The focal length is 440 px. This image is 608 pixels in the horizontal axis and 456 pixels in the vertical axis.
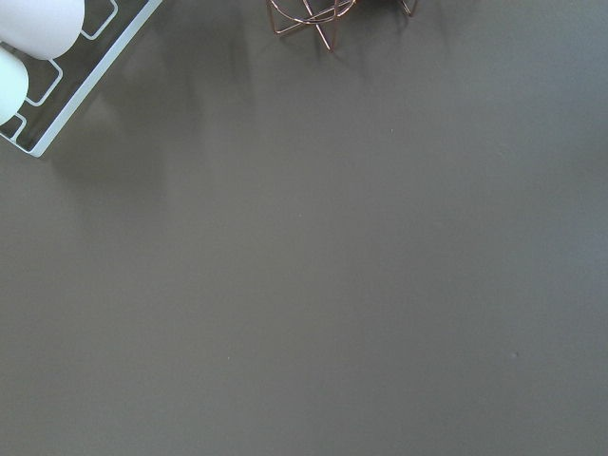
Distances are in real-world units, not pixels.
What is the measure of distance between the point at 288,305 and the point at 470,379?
0.571 feet

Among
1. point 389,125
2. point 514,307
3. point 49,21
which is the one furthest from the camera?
point 389,125

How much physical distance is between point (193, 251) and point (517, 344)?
30.6cm

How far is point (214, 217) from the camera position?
1.380ft

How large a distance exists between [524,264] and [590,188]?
9.8 cm

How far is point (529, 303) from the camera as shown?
398mm

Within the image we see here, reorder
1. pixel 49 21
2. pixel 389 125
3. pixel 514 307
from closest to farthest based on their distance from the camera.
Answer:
pixel 49 21 → pixel 514 307 → pixel 389 125

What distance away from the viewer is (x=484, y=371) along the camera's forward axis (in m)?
0.391

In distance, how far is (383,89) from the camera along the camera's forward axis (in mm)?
434

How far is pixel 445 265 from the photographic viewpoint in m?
0.406

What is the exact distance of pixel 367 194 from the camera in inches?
16.49

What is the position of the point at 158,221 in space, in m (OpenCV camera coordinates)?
(-0.139, -0.008, 0.421)

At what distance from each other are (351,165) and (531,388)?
0.839 feet

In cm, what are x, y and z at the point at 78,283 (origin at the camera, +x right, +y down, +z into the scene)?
(-21.2, 5.0, 41.5)

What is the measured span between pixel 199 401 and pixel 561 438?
32.0 centimetres

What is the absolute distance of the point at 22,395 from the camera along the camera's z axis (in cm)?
40.1

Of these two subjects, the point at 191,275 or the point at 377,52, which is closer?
the point at 191,275

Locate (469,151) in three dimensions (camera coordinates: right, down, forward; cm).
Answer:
(15.8, -7.6, 42.2)

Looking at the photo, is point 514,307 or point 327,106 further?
point 327,106

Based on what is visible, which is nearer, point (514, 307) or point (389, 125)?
point (514, 307)

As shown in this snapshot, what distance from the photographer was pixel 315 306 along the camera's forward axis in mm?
405

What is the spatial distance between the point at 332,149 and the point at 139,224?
0.650 ft

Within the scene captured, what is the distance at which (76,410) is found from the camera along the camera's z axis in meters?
0.398
